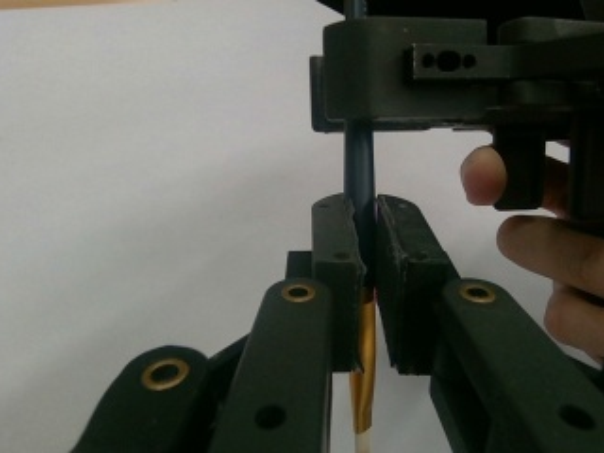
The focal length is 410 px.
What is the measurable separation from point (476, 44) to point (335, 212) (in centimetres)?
4.9

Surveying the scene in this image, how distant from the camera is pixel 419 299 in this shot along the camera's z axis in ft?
0.263

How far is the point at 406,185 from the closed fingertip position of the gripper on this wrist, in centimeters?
19.2

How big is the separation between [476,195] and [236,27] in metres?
0.356

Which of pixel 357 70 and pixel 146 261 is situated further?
pixel 146 261

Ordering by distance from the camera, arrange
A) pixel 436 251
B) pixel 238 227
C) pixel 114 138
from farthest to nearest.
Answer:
pixel 114 138 → pixel 238 227 → pixel 436 251

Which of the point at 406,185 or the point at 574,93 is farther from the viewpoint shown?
the point at 406,185

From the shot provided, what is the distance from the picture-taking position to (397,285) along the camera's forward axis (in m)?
0.081

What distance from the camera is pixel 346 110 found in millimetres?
87

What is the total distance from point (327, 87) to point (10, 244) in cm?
16.8

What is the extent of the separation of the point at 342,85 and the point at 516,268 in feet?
0.718

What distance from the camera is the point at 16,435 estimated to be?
0.444ft

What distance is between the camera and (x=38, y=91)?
266 mm

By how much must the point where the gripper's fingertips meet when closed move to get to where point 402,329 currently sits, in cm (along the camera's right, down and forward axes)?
(0.6, 1.9, -2.9)

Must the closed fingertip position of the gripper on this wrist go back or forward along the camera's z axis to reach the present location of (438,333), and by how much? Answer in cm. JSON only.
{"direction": "back", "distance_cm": 3.3}

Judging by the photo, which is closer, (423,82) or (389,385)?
(423,82)

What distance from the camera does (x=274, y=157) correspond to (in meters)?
0.276

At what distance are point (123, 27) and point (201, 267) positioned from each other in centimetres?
26.9

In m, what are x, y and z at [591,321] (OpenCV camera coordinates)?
(0.095, 0.031, 0.129)

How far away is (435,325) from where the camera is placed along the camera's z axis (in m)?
0.079

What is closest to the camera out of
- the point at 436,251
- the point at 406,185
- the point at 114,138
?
the point at 436,251

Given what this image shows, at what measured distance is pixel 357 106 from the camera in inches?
3.36

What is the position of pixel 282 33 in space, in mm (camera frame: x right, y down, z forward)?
(-20, -204, 431)

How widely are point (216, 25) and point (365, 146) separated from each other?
36.3cm

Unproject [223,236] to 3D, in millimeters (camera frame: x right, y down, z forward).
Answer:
(-41, 5, 216)

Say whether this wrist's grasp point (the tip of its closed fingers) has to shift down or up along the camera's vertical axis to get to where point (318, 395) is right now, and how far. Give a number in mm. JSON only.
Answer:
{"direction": "down", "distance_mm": 20}

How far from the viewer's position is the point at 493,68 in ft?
0.304
